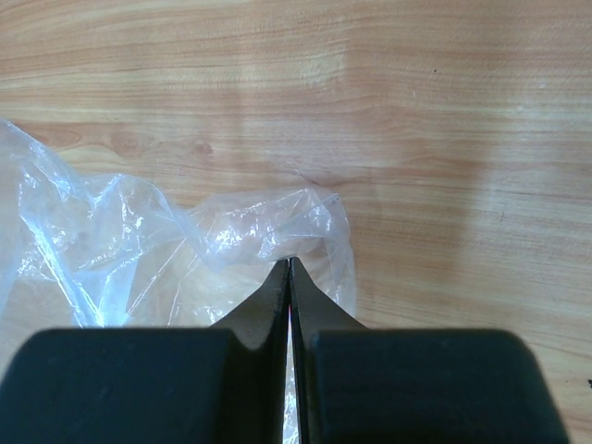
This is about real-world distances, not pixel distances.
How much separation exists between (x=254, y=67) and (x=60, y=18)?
4.53 inches

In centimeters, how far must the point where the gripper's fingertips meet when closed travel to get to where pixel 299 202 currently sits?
2.9

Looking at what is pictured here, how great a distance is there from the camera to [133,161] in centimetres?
18.4

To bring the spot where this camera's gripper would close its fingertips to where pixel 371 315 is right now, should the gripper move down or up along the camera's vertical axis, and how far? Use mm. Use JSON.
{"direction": "down", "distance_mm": 21}

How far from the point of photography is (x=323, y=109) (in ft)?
0.463

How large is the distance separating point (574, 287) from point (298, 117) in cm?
11.8

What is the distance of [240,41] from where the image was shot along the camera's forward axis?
0.147 meters

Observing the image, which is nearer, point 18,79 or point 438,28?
point 438,28

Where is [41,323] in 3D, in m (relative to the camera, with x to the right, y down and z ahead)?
(-0.181, 0.074, 0.256)

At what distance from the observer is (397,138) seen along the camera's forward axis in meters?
0.133

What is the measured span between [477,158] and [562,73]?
34 millimetres

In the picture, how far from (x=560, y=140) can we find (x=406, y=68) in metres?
0.055

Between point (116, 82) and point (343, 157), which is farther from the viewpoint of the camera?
point (116, 82)

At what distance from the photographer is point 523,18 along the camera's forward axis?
111mm

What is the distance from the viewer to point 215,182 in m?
0.169

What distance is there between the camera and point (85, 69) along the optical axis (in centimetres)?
18.2

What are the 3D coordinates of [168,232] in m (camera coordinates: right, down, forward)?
(-0.064, 0.006, 0.185)

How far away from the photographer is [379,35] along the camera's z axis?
0.127 metres

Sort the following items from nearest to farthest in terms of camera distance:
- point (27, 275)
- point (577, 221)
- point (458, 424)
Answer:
point (458, 424), point (577, 221), point (27, 275)

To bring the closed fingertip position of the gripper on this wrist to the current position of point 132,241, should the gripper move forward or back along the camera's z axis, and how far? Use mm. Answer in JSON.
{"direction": "forward", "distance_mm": 46}

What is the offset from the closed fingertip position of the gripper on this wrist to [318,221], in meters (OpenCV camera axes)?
(0.012, -0.020, 0.003)

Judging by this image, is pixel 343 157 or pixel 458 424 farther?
pixel 343 157

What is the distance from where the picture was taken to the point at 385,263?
147mm

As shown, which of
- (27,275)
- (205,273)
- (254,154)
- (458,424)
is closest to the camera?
(458,424)

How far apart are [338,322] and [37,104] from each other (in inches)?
8.49

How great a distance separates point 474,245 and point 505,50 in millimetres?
67

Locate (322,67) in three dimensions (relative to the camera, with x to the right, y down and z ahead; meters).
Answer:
(0.012, -0.059, 0.137)
